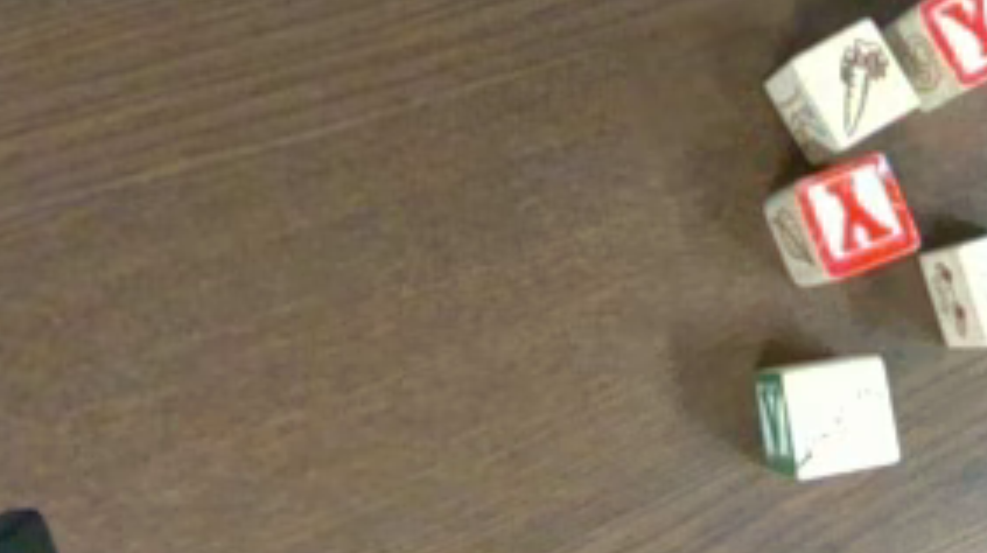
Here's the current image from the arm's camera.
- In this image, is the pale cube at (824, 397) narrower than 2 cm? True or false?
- False.
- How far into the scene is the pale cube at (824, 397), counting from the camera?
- Approximately 31.9 cm.
